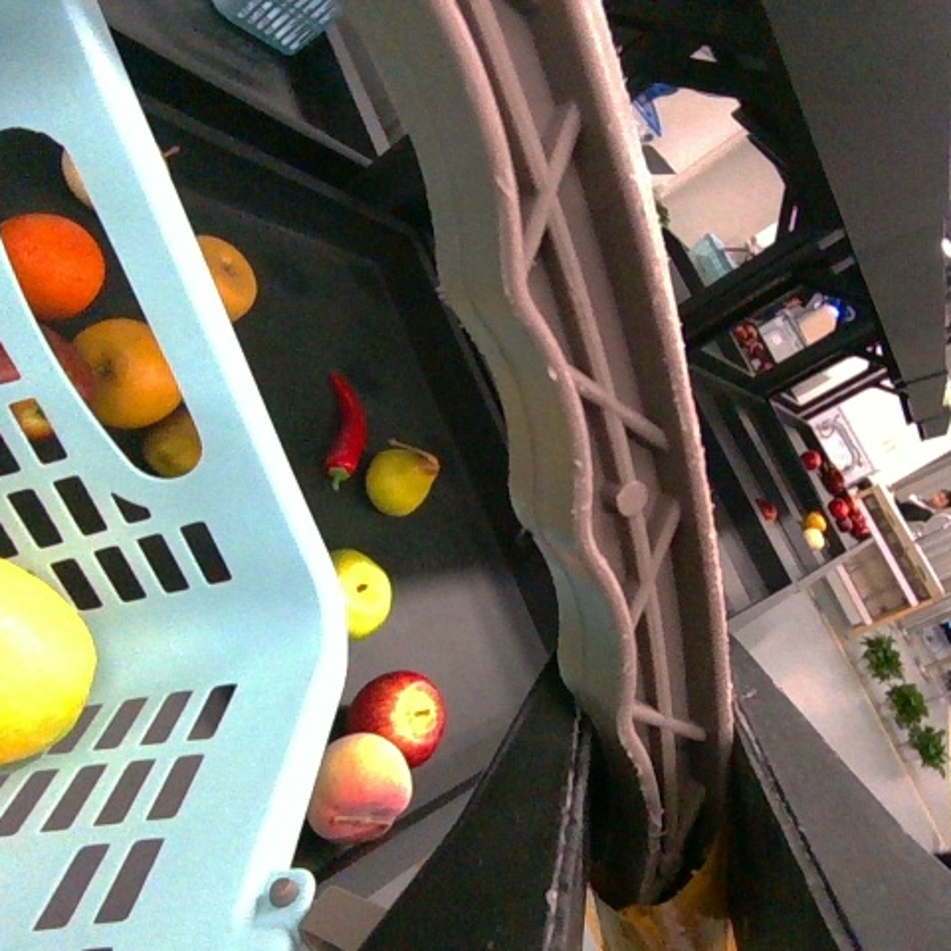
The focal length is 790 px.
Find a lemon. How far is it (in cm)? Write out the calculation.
Location: (16, 644)
Edge pixels: (18, 567), (18, 759)
Apparent size = 759 - 567 = 192 px
Real size: about 6.1 cm
Depth = focal length * real size / apparent size = 790 * 6.1 / 192 = 25.1 cm
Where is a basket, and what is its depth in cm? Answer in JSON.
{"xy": [149, 831], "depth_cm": 21.7}
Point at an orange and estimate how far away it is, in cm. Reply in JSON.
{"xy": [135, 387], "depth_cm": 56.0}
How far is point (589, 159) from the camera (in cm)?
6.4
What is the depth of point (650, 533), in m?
0.07
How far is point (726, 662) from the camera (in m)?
0.08
